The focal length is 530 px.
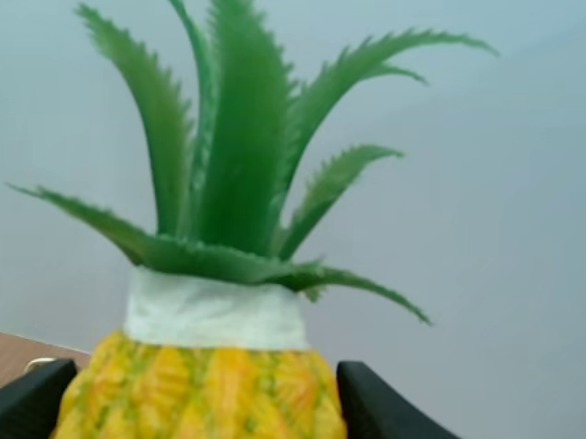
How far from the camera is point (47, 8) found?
0.375 meters

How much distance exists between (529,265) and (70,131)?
0.370 meters

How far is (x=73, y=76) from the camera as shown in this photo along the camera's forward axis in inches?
15.66

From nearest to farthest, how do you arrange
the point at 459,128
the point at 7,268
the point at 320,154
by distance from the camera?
the point at 459,128 → the point at 320,154 → the point at 7,268

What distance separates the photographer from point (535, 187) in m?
0.369

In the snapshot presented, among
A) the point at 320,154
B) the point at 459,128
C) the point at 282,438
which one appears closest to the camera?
the point at 282,438

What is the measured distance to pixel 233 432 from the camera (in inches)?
3.20

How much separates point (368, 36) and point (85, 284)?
35.0cm

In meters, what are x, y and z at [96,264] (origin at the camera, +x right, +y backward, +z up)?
(-0.185, -0.492, -0.042)

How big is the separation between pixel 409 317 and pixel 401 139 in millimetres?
158

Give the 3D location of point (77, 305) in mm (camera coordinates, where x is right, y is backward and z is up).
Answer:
(-218, -524, -87)

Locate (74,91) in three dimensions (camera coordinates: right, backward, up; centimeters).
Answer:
(-16.8, -40.4, 9.9)

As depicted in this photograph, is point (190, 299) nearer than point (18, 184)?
Yes

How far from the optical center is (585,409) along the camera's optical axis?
456mm

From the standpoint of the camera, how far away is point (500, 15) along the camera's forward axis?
32.1 centimetres

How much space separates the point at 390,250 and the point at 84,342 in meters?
0.341

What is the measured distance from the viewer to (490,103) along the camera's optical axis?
347 millimetres

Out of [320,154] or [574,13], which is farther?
[320,154]

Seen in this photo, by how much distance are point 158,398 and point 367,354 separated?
0.412m

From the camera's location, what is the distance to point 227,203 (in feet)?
0.317

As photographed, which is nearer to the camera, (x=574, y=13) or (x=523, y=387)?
(x=574, y=13)

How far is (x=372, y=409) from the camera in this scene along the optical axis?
0.094 meters

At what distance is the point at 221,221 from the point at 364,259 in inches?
13.37
